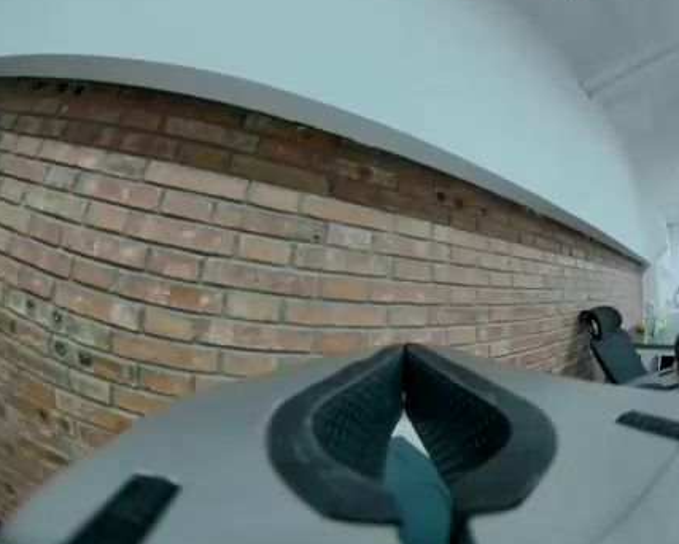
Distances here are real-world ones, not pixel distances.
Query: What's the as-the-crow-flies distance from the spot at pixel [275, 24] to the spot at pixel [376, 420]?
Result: 67.2 cm
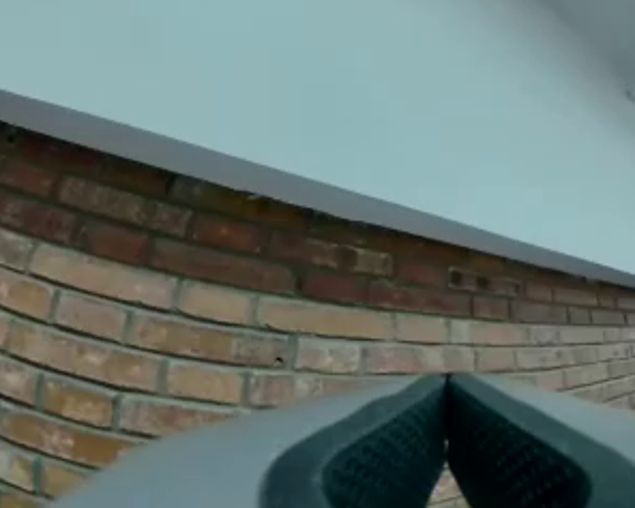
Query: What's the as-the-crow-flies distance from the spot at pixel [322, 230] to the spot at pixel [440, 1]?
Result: 81.4 cm
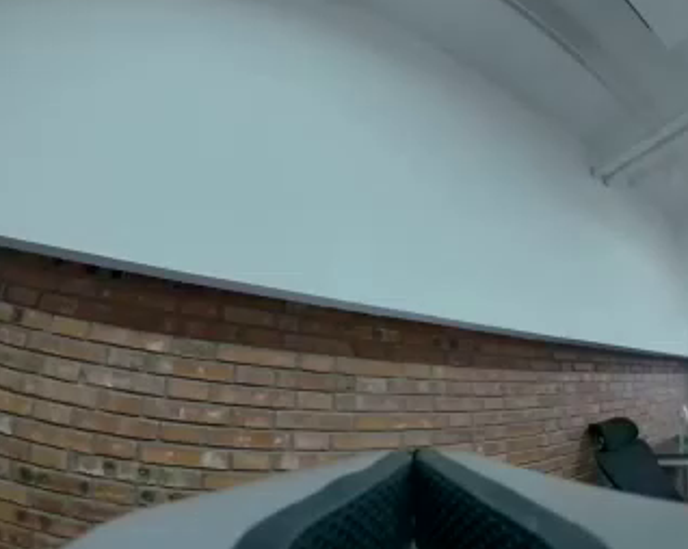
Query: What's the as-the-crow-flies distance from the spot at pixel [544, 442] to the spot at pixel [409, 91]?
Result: 172.1 cm
